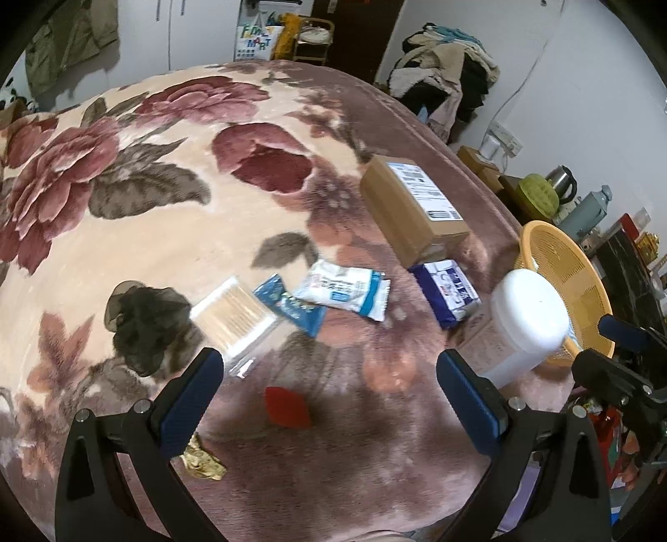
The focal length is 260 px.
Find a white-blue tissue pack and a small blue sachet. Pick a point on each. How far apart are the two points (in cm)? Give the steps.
White-blue tissue pack: pixel (346, 287), depth ≈ 27.2 cm
Small blue sachet: pixel (292, 304), depth ≈ 26.6 cm
Gap across the image ≈ 5.9 cm
Depth gap = 27.2 - 26.6 = 0.6 cm
Total distance = √(gap across the image² + depth gap²) = √(5.9² + 0.6²) = 5.9 cm
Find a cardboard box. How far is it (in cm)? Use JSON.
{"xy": [412, 208], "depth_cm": 32.1}
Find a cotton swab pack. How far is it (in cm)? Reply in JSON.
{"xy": [231, 314], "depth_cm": 24.8}
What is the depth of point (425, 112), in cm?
126.8
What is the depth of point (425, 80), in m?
1.135
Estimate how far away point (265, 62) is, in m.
0.773
